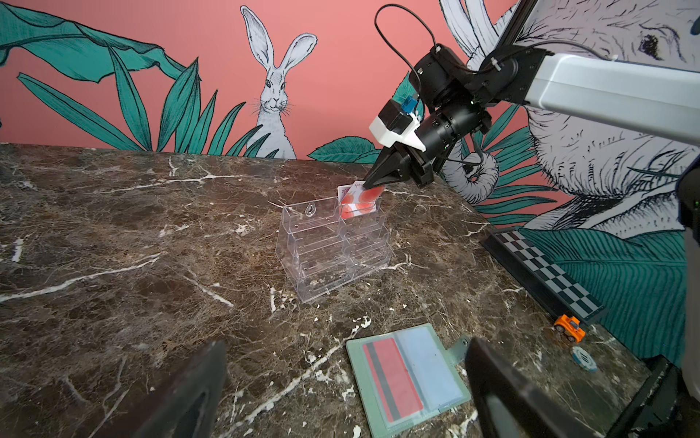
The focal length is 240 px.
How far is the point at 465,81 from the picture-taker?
346mm

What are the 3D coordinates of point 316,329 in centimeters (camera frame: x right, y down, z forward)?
(-3.8, 15.6, 35.1)

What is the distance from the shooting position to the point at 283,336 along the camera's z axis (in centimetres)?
32.9

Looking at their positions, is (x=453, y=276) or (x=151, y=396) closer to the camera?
(x=151, y=396)

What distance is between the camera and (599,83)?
0.873 feet

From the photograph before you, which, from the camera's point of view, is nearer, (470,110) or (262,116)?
(470,110)

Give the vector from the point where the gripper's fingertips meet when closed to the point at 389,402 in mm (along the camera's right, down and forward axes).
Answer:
(58, 168, 207)

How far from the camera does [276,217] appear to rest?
1.615 feet

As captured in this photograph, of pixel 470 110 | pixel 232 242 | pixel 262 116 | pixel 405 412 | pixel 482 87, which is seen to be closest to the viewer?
pixel 405 412

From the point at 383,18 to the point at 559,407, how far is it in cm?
72.6

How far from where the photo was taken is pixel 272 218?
48.9cm

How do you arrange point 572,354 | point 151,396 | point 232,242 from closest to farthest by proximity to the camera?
point 151,396, point 232,242, point 572,354

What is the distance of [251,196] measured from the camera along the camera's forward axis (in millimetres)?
515

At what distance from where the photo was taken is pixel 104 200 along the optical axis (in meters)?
0.402

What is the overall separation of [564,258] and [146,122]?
1.072m

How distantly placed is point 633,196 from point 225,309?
0.860 metres

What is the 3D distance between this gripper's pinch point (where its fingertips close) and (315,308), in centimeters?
29.5

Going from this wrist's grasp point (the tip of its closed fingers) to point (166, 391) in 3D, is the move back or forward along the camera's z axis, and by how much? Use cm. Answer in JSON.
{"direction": "back", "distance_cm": 2.5}

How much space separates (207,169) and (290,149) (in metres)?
0.235

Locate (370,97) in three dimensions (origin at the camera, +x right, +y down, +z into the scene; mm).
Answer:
(82, -310, 712)

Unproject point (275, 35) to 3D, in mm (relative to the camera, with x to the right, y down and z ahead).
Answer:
(-145, -355, 529)

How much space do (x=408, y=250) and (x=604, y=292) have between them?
512mm

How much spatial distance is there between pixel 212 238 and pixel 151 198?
0.140 meters

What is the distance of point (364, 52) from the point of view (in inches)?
24.72

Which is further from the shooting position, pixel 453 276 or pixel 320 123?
pixel 320 123

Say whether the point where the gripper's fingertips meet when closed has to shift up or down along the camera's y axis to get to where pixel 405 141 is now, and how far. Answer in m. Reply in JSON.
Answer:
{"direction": "up", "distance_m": 0.141}

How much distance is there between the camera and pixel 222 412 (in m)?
0.255
